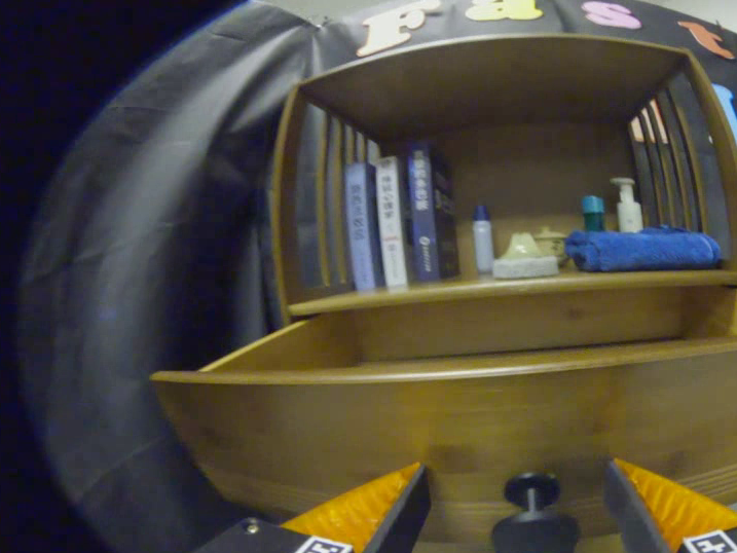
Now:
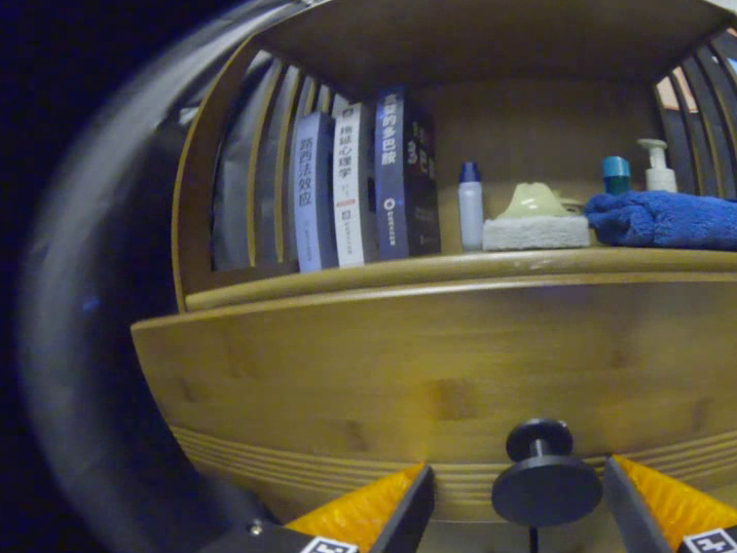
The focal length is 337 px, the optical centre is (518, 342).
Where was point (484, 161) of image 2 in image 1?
[492, 200]
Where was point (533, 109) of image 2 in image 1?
[529, 153]
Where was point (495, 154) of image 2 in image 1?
[500, 193]
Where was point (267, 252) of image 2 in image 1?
[335, 274]
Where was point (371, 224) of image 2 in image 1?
[411, 255]
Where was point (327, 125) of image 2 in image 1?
[370, 174]
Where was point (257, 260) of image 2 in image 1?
[329, 280]
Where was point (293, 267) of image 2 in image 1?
[352, 287]
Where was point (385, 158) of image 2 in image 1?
[419, 205]
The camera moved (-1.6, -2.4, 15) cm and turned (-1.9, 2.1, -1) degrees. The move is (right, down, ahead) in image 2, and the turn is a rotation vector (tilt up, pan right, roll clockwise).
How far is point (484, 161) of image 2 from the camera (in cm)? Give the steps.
Match in image 1: (492, 200)
Lens distortion: too large to triangulate
Depth by eye ≈ 45.1 cm
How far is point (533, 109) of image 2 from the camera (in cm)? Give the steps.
Match in image 1: (529, 153)
Lens distortion: too large to triangulate
Depth by eye ≈ 42.1 cm
